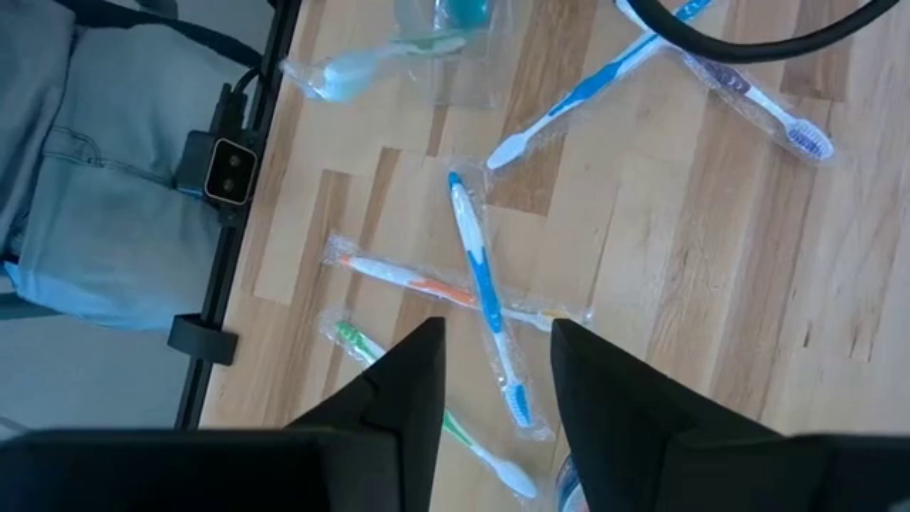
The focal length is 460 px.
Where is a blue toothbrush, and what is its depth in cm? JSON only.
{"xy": [465, 218], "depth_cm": 32.9}
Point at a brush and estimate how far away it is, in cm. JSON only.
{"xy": [356, 340], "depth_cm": 34.7}
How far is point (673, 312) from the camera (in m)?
0.313
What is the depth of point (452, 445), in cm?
33.3
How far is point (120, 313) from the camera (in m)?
0.648
